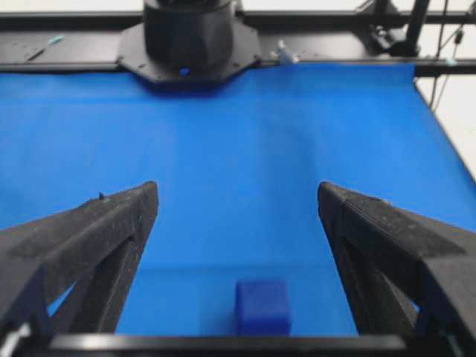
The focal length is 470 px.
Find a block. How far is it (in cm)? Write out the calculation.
Position in the image: (262, 307)
Opposite edges: (234, 307), (288, 307)
Span in the image = 288 − 234 = 54 px
Real span ≈ 4.0 cm
Depth = focal length × real span / span in the image = 470 × 4.0 / 54 = 34.8 cm
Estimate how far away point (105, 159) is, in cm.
52.7
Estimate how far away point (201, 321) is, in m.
0.386
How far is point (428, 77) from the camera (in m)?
0.668
